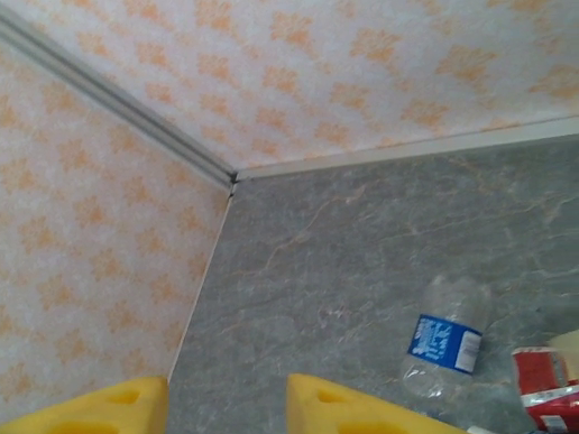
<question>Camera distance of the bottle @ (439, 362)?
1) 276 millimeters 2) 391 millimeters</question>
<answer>2)</answer>
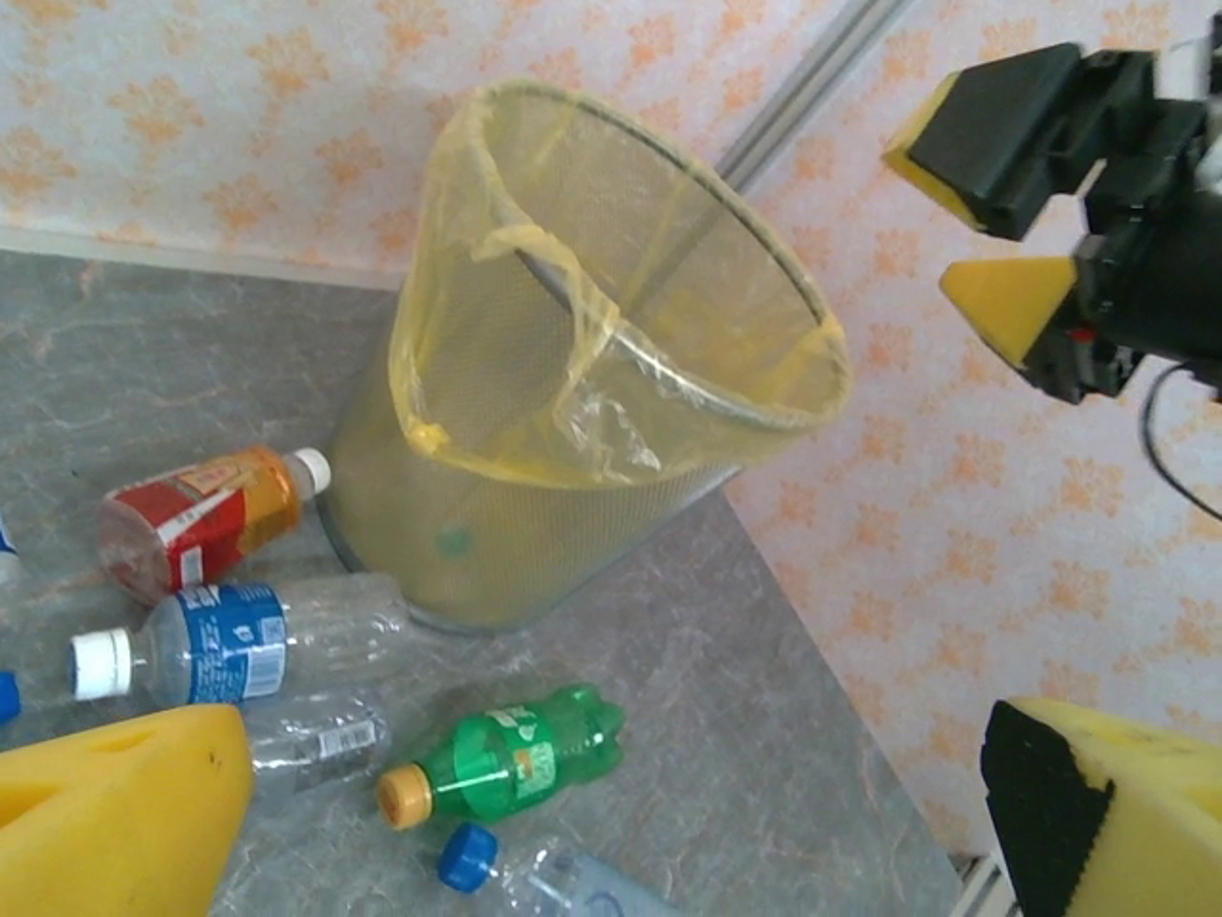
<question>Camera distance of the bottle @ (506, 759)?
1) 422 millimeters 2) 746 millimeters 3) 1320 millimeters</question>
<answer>1)</answer>
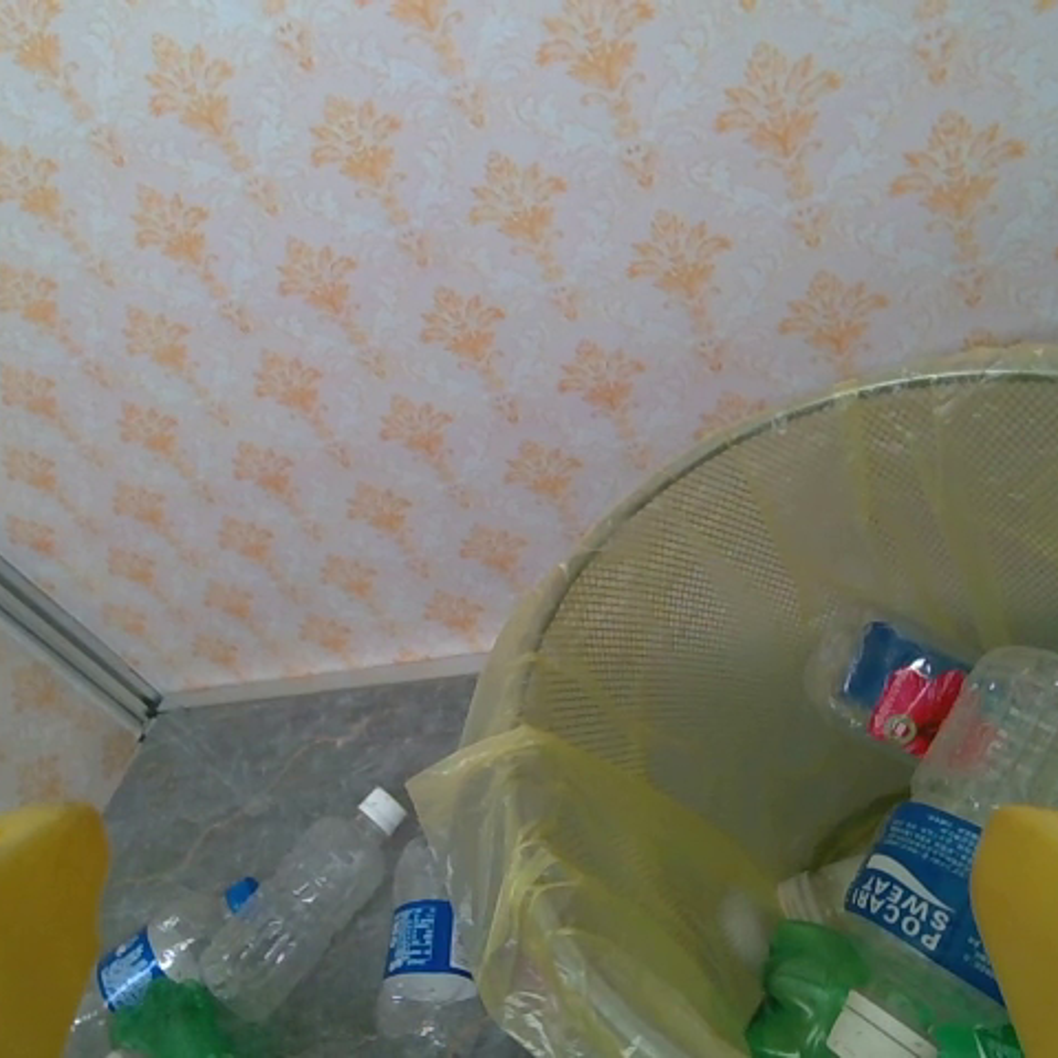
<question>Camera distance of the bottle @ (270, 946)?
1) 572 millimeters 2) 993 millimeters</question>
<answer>1)</answer>
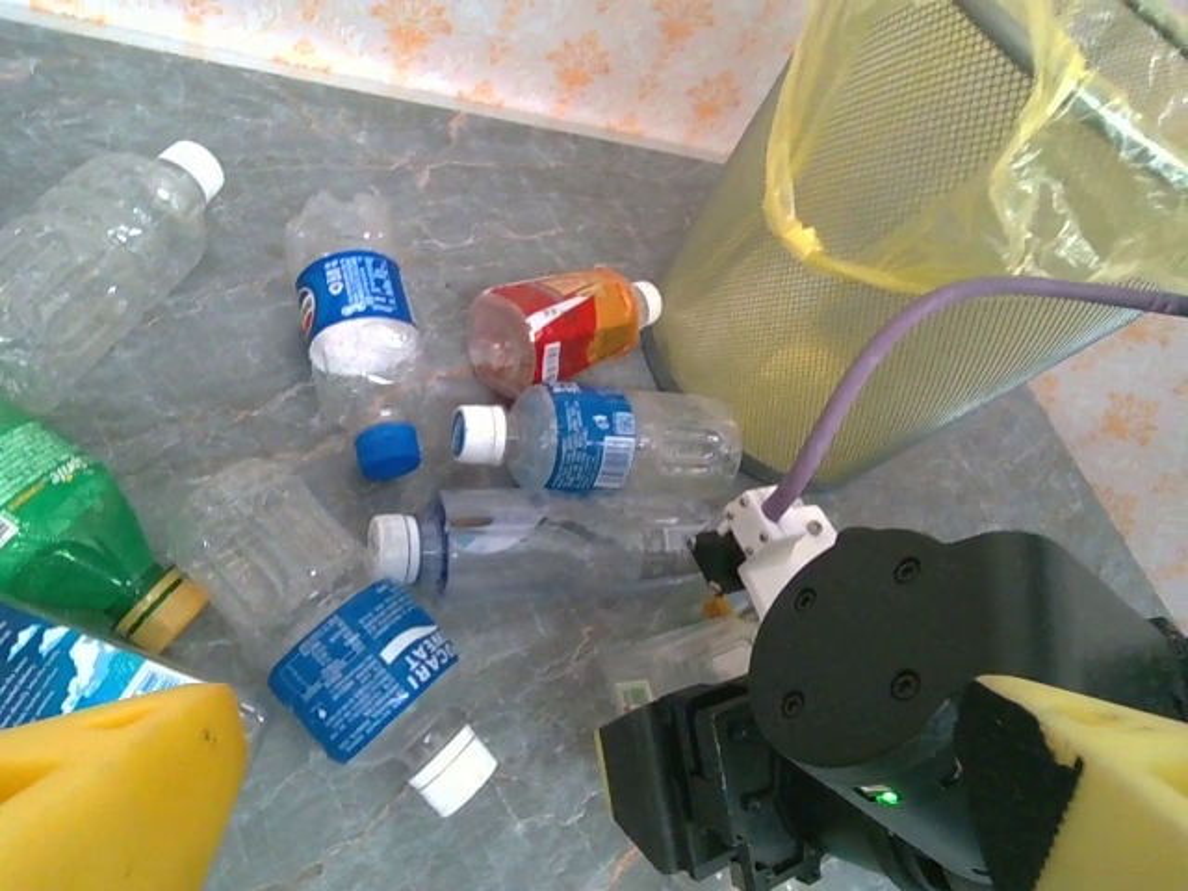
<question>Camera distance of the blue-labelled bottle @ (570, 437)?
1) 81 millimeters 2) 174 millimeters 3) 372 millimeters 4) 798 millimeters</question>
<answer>3)</answer>
